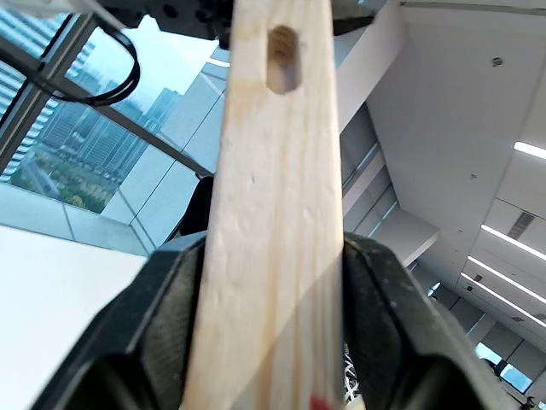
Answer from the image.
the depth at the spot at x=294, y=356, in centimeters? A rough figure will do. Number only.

6

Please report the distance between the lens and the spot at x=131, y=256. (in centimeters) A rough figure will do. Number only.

66

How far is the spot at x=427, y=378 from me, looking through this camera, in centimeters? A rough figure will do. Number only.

5

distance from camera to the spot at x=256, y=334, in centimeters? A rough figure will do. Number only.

7

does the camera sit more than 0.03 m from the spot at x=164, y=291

Yes

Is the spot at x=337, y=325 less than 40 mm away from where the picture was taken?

No

